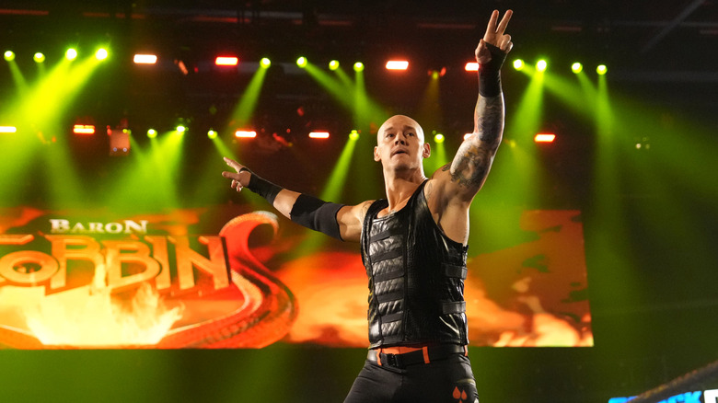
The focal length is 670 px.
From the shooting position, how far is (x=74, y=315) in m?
8.59

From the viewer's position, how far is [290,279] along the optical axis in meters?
9.12

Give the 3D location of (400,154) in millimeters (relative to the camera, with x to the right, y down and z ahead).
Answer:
(215, -243, 3438)

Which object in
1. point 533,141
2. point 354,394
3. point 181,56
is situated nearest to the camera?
point 354,394

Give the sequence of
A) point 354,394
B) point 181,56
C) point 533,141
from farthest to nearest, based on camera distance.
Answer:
point 533,141
point 181,56
point 354,394

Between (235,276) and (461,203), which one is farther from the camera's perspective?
(235,276)

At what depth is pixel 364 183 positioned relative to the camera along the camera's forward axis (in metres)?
9.85

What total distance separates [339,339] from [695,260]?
5.64 meters

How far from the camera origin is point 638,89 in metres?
9.42

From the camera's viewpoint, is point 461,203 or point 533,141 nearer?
point 461,203

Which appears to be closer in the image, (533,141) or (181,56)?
(181,56)

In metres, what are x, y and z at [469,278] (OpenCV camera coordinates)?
(1.52, 1.06, 9.26)

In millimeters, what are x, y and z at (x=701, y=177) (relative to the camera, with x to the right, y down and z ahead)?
(5283, -376, 10336)

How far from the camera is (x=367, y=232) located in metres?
3.38

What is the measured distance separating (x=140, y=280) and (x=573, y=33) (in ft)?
21.1

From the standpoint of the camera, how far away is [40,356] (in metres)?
8.97

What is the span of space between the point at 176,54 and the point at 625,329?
7.36 metres

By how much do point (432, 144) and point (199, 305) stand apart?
3.94 m

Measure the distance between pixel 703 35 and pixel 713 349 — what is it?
4569mm

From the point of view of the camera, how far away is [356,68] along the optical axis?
870 centimetres

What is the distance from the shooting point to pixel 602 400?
9422mm

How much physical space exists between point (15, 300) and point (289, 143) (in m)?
4.11

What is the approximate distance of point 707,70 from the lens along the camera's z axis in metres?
9.07
